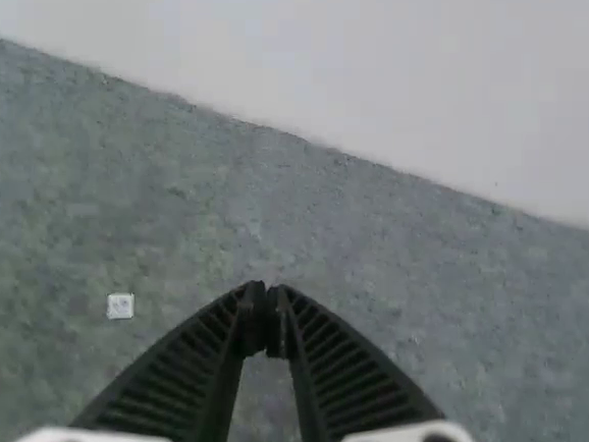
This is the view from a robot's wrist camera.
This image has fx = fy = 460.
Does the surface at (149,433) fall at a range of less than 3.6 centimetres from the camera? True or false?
False.
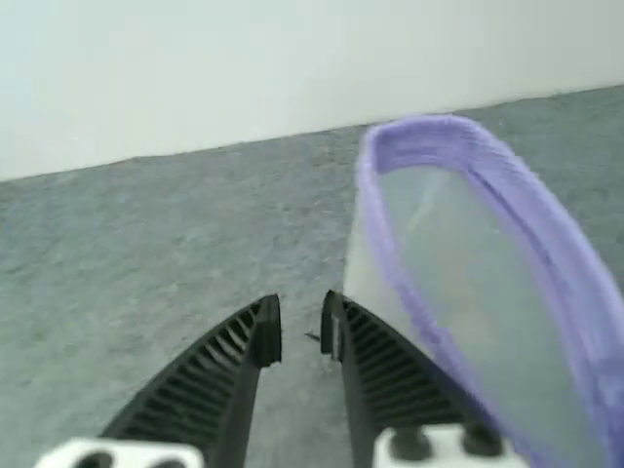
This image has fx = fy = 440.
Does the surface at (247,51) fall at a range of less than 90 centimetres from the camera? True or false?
True.
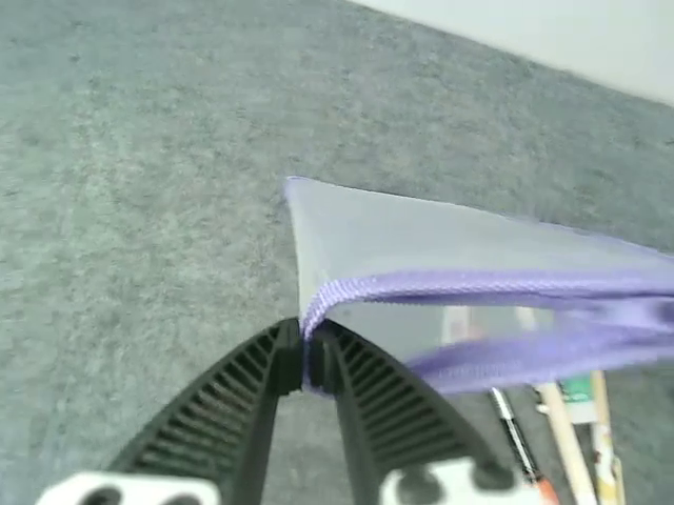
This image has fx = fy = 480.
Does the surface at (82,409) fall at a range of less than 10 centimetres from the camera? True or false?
False.
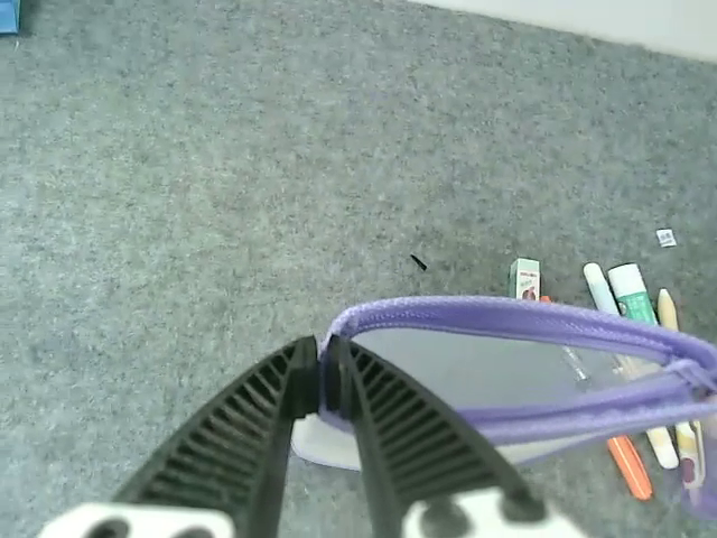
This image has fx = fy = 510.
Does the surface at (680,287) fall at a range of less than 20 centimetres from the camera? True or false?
False.
